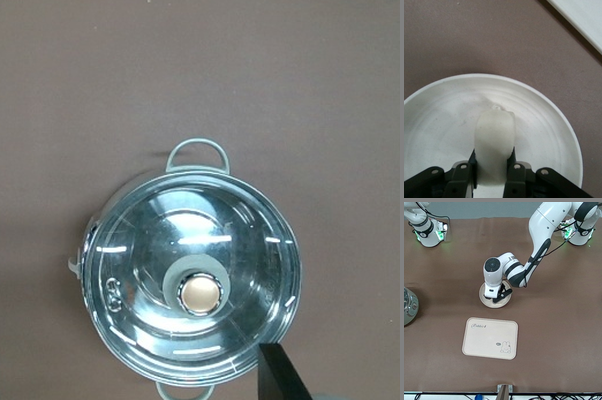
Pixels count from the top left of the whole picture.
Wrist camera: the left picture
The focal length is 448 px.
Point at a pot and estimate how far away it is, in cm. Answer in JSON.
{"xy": [189, 276], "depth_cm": 44.3}
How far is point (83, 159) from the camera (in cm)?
60.8
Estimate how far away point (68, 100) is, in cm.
60.4
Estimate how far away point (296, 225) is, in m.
0.627
